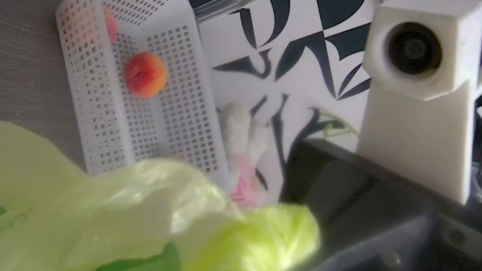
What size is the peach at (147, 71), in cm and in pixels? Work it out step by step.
True size ≈ 6.7 cm
Endpoints: (130, 90), (160, 59)
Apparent size = √((160 - 130)² + (90 - 59)²) = 43 px
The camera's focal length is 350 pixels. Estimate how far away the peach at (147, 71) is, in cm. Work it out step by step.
Distance = focal length × true size / apparent size = 350 × 6.7 / 43 = 54.5 cm
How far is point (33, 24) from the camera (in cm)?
43.8
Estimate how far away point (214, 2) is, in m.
0.956
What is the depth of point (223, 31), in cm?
96.9
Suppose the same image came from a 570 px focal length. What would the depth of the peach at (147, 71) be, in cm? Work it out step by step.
Distance = focal length × true size / apparent size = 570 × 6.7 / 43 = 88.8 cm
